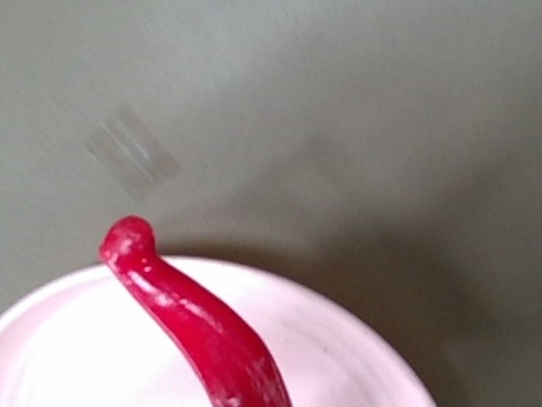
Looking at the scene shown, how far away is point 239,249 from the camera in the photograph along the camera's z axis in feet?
0.778

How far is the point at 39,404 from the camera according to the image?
0.247 metres

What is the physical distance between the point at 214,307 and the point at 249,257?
9.4cm

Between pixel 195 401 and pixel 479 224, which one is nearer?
pixel 479 224

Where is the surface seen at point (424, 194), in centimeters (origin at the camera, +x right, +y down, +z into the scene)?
(5.3, -0.3, 22.2)

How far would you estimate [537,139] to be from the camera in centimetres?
21.2

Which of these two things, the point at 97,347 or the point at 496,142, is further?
the point at 97,347

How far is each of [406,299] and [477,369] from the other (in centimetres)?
3.9

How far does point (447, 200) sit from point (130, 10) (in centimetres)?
12.5

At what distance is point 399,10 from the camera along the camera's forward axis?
20.9 cm

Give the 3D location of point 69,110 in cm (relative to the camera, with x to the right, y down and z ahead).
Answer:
(-7.1, -3.2, 23.4)

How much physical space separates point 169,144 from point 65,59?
0.149ft

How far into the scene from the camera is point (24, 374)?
0.797 ft

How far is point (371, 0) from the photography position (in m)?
0.210

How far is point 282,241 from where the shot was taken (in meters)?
0.234

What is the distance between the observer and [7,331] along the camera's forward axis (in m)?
0.233

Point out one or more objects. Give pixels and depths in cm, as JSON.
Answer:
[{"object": "red chili pepper", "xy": [212, 352], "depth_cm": 14.1}]
